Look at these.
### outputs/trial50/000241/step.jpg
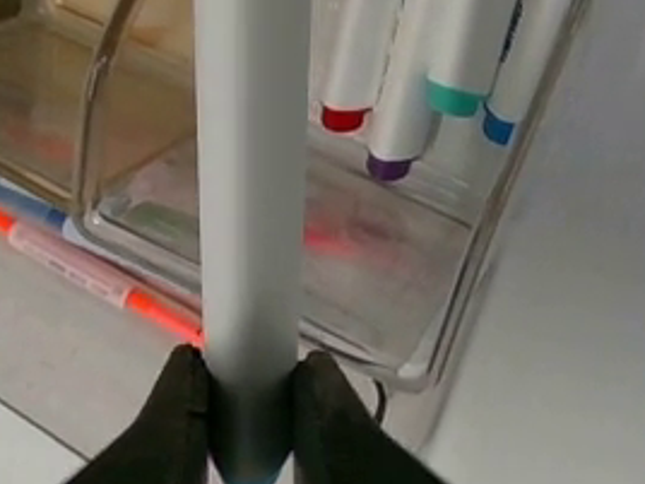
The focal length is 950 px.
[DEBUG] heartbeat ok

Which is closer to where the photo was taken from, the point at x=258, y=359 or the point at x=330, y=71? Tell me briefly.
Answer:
The point at x=258, y=359, by the look of it.
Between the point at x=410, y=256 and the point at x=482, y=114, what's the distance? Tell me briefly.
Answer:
~4.3 cm
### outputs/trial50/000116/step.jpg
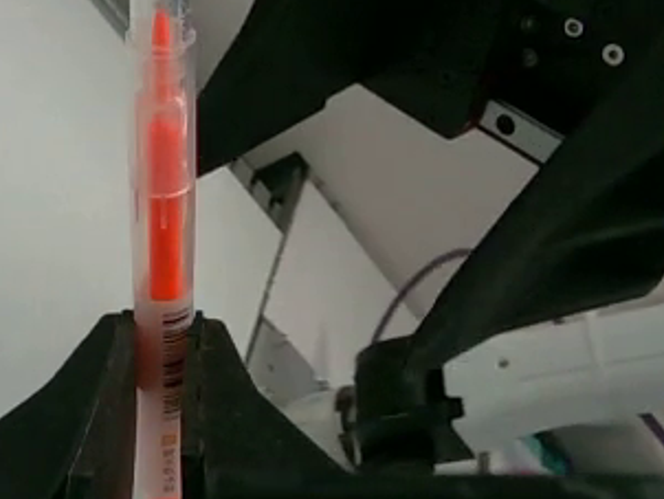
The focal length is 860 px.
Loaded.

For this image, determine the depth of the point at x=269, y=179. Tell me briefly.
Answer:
It's roughly 85.8 cm from the lens.
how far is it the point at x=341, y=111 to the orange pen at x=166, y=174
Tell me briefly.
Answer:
Straight line: 71.5 cm.
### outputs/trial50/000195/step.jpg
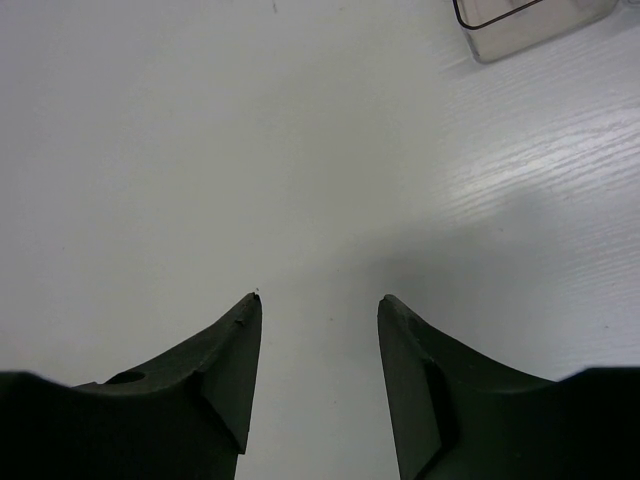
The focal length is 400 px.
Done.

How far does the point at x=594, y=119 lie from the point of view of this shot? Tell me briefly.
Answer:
About 22.3 cm from the camera.
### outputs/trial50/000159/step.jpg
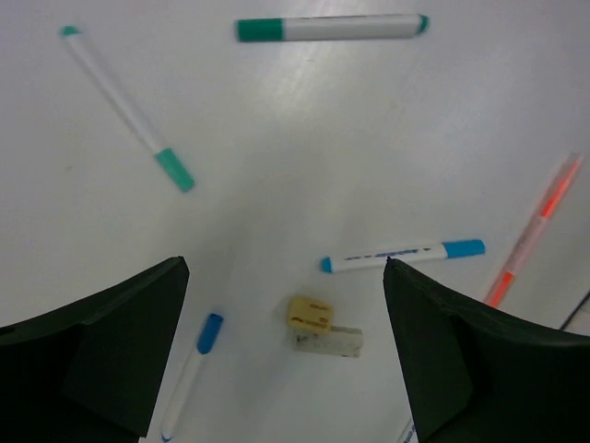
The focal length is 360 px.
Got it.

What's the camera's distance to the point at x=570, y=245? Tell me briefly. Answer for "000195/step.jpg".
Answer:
The point at x=570, y=245 sits about 23.4 cm away.
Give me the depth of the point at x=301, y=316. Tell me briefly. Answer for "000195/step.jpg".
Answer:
Roughly 31.9 cm from the viewpoint.
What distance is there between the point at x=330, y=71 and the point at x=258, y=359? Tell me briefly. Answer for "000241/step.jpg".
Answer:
It comes to 10.3 cm.
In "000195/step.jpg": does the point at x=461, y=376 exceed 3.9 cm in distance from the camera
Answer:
Yes.
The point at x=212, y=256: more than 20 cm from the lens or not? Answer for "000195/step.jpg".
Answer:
Yes.
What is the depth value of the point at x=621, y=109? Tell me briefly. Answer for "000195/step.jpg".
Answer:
Roughly 21.7 cm.
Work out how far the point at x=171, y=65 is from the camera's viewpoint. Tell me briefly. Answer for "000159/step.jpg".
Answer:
Estimated at 23.6 cm.
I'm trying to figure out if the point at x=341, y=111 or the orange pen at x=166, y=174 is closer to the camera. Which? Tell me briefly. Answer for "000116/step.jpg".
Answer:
The orange pen at x=166, y=174, it seems.
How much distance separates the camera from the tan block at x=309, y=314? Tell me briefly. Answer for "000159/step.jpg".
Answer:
Around 26.8 cm.
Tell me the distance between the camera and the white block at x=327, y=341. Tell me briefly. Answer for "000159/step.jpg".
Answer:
Approximately 28.0 cm.
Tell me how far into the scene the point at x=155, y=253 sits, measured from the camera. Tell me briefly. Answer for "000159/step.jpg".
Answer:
It's 26.7 cm away.
